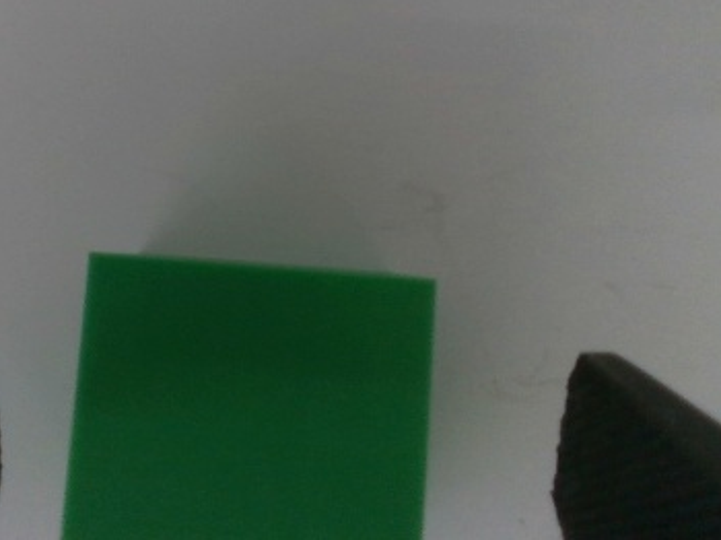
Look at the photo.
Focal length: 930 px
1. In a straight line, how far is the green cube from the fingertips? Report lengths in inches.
0.9
